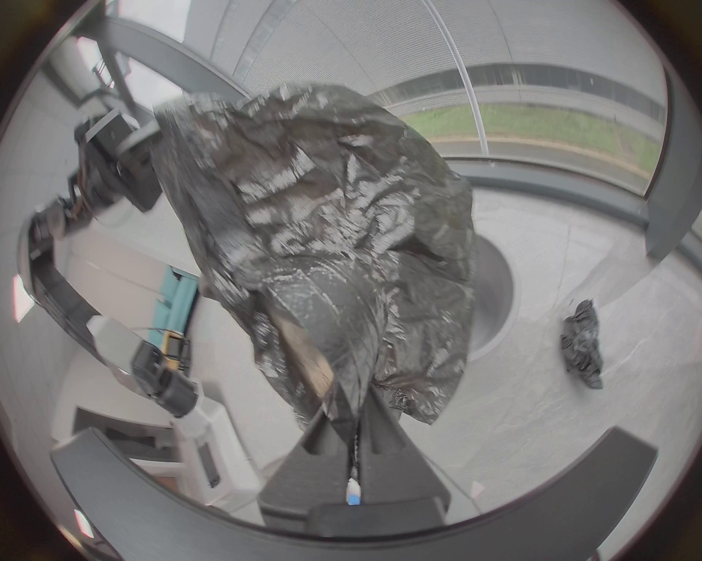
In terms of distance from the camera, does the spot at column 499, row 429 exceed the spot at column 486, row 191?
no
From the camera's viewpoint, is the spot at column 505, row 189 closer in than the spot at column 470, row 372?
no
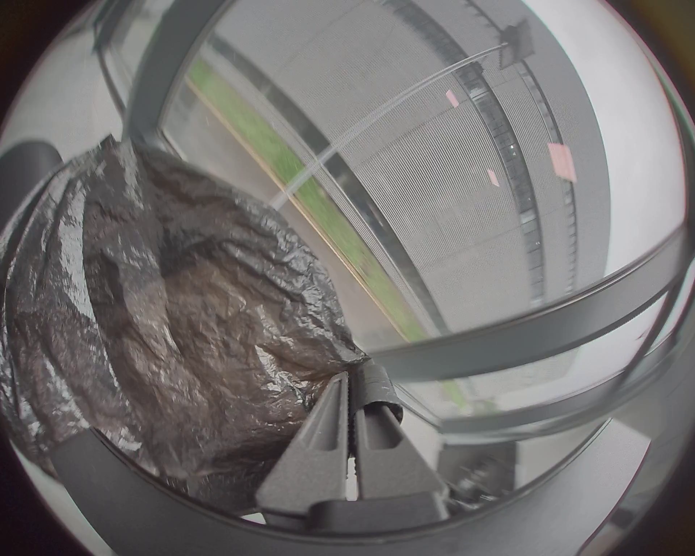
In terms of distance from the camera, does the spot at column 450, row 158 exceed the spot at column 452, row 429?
no
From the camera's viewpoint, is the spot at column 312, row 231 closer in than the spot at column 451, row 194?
no
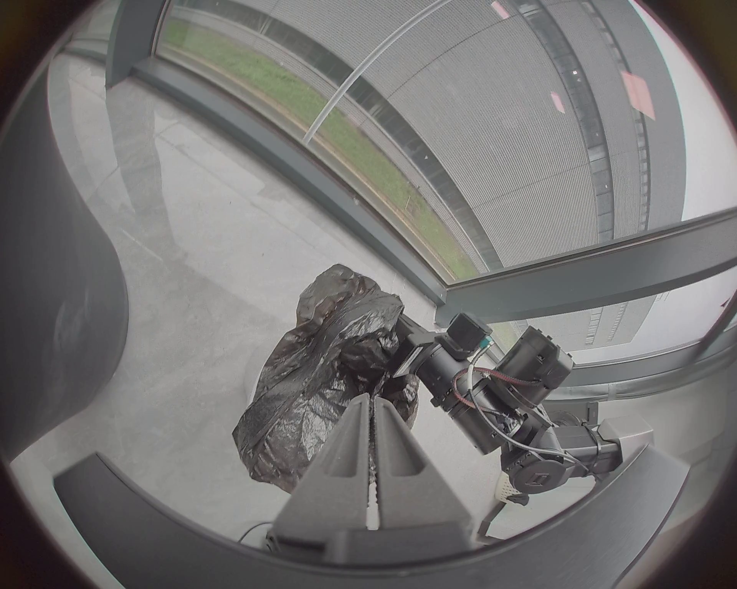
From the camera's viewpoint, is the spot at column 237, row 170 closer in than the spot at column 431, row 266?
yes
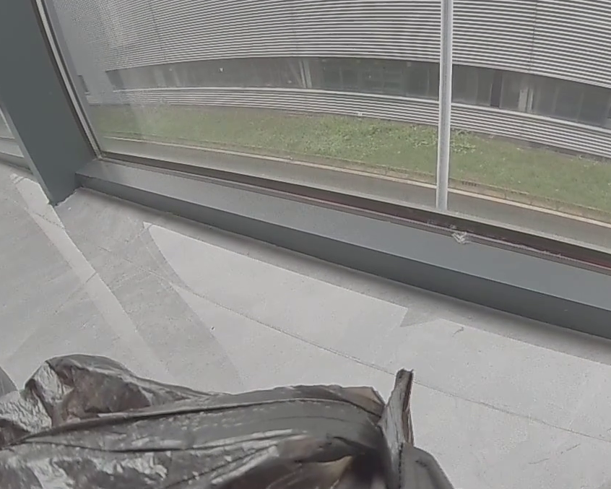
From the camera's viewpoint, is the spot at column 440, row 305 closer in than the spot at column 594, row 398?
no
